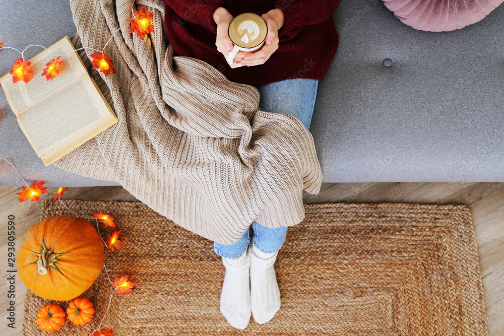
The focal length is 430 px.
Prompt: width check, the white knit sock at pixel x=236, y=291 vs 0.2 meters: is it wider
(Y/N)
Response: N

Prompt: Does the book page at pixel x=64, y=116 have a width larger than 0.05 meters? (Y/N)
Response: Y

Prompt: Let me check the distance from the book page at pixel x=64, y=116 to the autumn leaf garland at pixel x=97, y=56. (Unit: m) No need to be exact. Answer in a sentence.
Response: The estimated distance from the autumn leaf garland at pixel x=97, y=56 to the book page at pixel x=64, y=116 is 0.17 meters.

Prompt: need width of the orange pumpkin at pixel x=60, y=257
(Unit: m) No need to be exact. Answer in a sentence.
Response: The orange pumpkin at pixel x=60, y=257 is roughly 0.26 meters across.

Prompt: Longest dimension, the book page at pixel x=64, y=116 vs the white ceramic mug at pixel x=243, y=48: which is greater? Answer in a sentence.
Response: Physically, out of the white ceramic mug at pixel x=243, y=48 and the book page at pixel x=64, y=116, the larger is the book page.

Prompt: The white ceramic mug at pixel x=243, y=48: how wide (m)? No need to be exact. Answer in a sentence.
Response: Edge to edge, the white ceramic mug at pixel x=243, y=48 spans 0.08 meters.

Prompt: Which is farther from the spot the photo was taken from, the book page at pixel x=64, y=116 or the white ceramic mug at pixel x=243, y=48? Answer in a sentence.
Response: Of the pair the book page at pixel x=64, y=116 and the white ceramic mug at pixel x=243, y=48, the one farther out is the book page.

